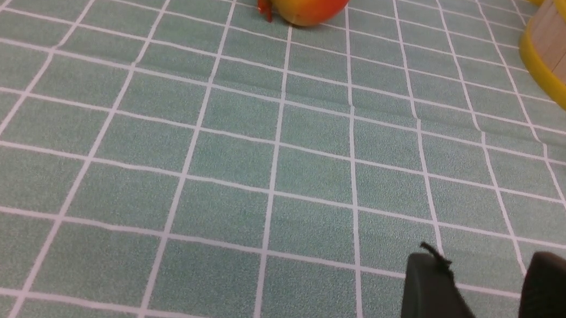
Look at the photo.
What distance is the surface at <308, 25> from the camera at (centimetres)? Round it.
39 cm.

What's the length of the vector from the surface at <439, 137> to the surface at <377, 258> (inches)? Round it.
5 in.

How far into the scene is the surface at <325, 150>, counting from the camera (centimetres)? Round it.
30 cm.

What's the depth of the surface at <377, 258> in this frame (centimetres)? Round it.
25 cm.

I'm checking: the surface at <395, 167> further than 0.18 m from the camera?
Yes.

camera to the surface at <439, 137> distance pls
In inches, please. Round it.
13 in.

